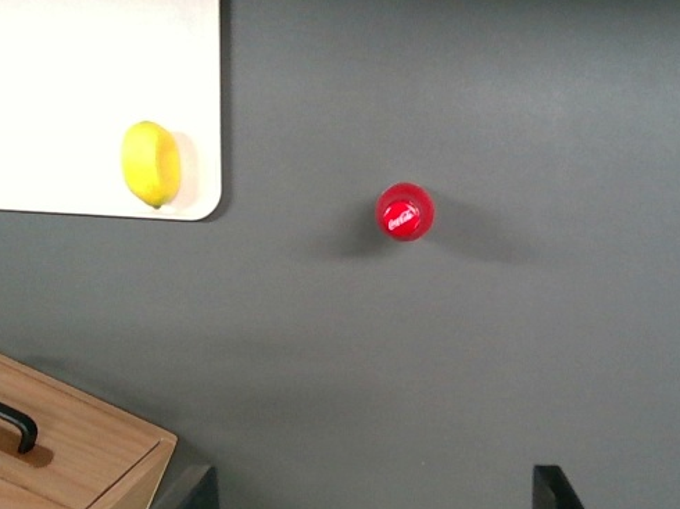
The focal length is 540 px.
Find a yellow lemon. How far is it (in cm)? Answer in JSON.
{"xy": [151, 160], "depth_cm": 51.4}
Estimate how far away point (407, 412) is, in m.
0.617
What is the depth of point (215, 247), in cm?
58.2
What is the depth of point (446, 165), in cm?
56.1
